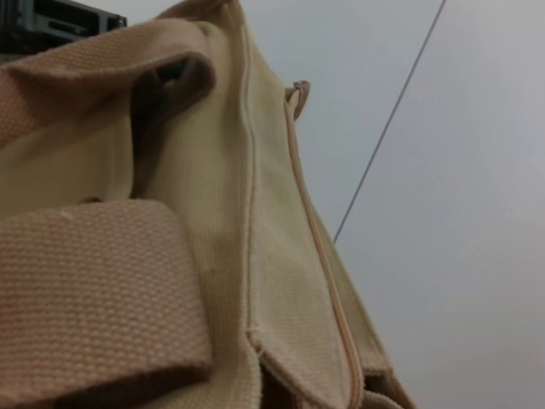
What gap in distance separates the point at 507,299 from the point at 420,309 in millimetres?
71

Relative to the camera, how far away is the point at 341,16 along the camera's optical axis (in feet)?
2.07

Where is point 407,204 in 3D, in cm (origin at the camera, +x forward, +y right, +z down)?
(51.7, 12.5, 0.0)

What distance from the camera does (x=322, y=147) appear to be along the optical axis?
0.59 m

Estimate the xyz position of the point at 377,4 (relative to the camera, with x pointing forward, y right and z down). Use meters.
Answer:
(0.607, 0.114, -0.217)

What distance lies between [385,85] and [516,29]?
0.421 feet

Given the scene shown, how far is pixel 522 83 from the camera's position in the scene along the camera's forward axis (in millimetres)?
492

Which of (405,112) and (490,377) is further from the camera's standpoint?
(405,112)

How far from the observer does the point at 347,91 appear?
0.59 meters

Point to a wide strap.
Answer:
(76, 293)

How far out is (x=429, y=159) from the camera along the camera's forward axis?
518mm

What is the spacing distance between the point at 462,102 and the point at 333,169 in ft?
0.45

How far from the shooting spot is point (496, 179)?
478 mm

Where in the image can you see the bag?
(204,210)

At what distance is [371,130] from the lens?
1.848 ft

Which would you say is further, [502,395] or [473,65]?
[473,65]

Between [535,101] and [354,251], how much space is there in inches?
8.06

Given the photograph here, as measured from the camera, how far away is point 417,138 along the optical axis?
532 mm
